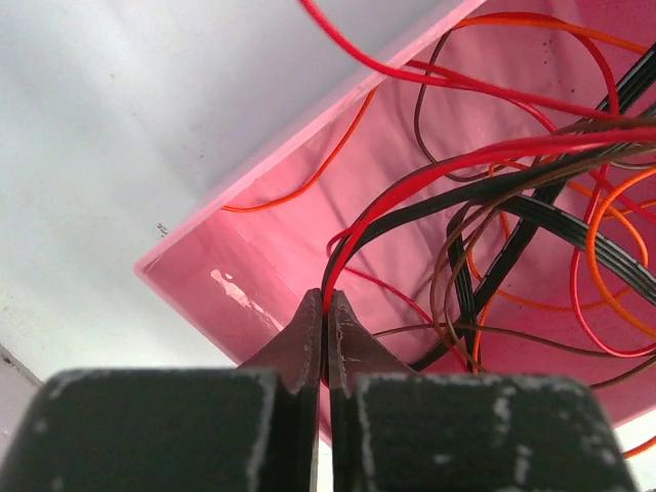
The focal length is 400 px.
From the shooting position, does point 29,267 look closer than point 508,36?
No

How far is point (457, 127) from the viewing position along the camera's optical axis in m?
0.171

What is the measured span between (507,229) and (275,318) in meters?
0.112

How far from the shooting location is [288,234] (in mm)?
181

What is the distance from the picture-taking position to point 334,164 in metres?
0.171

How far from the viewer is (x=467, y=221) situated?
0.514 ft

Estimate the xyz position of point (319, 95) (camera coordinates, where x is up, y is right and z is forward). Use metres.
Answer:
(0.062, -0.004, 0.167)

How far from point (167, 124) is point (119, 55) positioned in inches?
1.18

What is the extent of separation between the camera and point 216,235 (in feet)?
0.557

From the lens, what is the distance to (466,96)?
6.54 inches

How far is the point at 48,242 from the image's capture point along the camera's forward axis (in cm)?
18.2

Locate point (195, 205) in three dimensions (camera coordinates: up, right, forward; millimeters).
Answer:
(18, -60, 179)

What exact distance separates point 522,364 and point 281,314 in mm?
115

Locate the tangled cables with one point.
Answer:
[482, 195]

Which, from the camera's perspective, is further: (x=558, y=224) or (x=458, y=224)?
(x=458, y=224)

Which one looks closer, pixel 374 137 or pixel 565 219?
pixel 565 219

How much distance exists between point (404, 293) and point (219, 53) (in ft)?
0.438

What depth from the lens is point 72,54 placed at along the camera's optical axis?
0.155 metres
